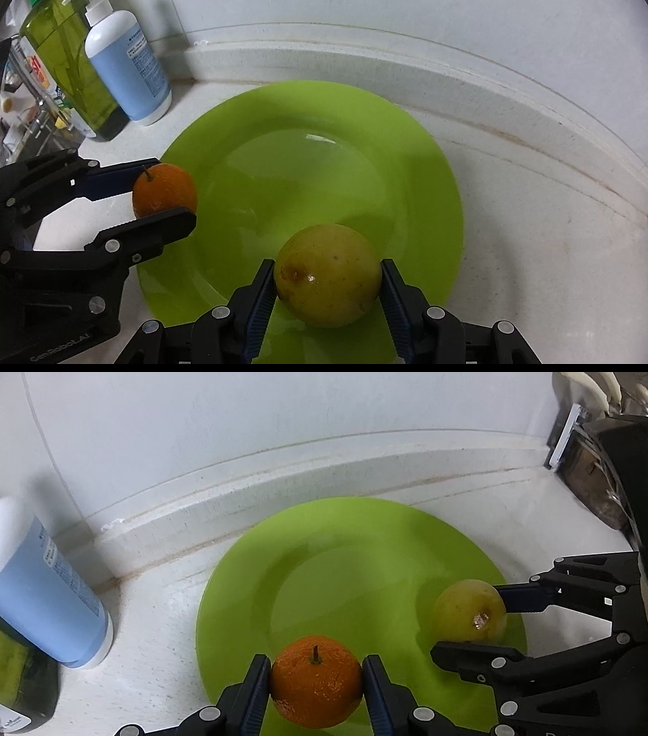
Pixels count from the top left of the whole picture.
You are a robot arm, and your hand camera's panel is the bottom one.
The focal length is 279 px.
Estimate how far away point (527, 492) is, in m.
0.31
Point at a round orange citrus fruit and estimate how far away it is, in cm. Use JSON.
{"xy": [316, 682], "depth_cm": 10.0}
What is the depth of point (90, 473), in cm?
13.7
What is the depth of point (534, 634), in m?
0.18
